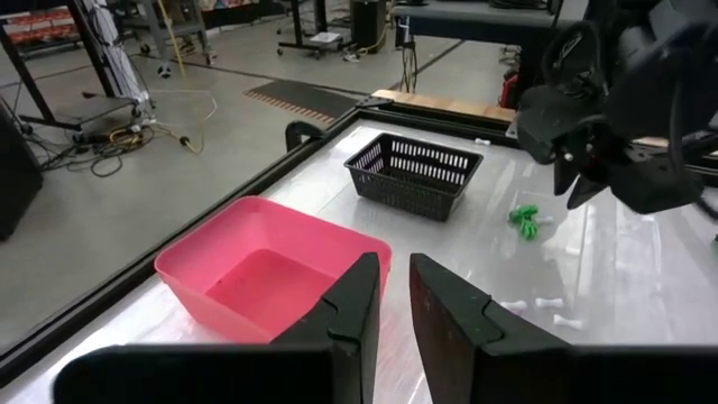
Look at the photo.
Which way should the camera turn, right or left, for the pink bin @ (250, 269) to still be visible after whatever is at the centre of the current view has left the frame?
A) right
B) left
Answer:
B)
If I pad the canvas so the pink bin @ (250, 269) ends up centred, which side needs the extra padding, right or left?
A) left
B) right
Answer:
A)
